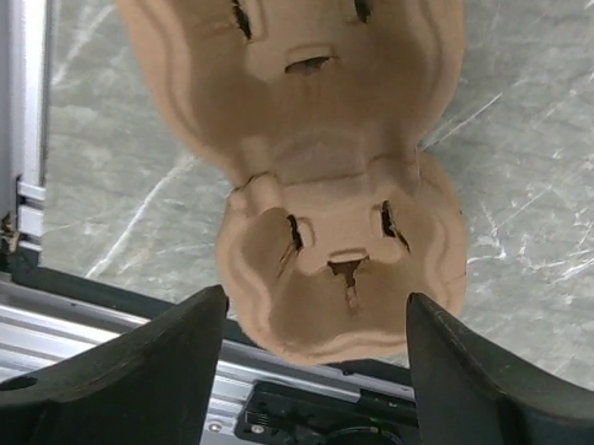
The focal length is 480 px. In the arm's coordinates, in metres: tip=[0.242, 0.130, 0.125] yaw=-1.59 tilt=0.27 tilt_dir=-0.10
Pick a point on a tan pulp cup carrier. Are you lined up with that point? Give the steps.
Tan pulp cup carrier: pixel (301, 63)
Going straight down, the gripper lands at: (317, 215)
Offset right in the picture ≈ -0.006 m
Offset up in the picture ≈ 0.047 m
Picture right, in the arm's axes = (cos(yaw), sin(yaw)) = (cos(-1.59), sin(-1.59)) = (-0.019, -1.000)
Picture up, in the arm's axes = (-sin(yaw), cos(yaw)) = (1.000, -0.019)
Move = offset right * picture right + offset up * picture up = -0.006 * (-0.019, -1.000) + 0.047 * (1.000, -0.019) = (0.047, 0.005) m
New position = tip + move = (0.242, 0.130) + (0.047, 0.005) = (0.289, 0.135) m
Length of the move = sqrt(0.047^2 + 0.005^2) = 0.047 m
Lined up (within 0.02 m)? 0.047 >= 0.02, so no
